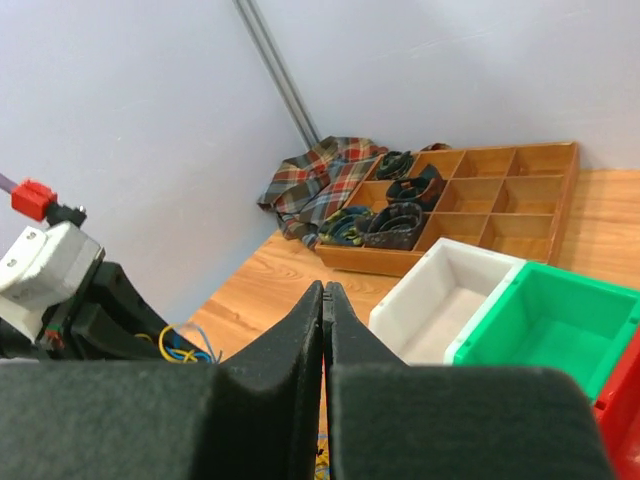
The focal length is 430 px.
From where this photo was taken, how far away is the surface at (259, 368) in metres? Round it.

Close to 0.08 meters.

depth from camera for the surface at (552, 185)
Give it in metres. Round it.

The camera is 0.59 meters from the surface at (552, 185).

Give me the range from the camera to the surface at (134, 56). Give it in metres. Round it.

It's about 0.74 meters away.

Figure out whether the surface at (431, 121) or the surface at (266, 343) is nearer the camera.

I'd say the surface at (266, 343).

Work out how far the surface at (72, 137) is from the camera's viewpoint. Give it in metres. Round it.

0.69 meters or so.

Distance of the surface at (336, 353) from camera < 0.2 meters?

yep

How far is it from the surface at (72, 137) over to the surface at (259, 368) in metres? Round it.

They're about 0.75 meters apart.

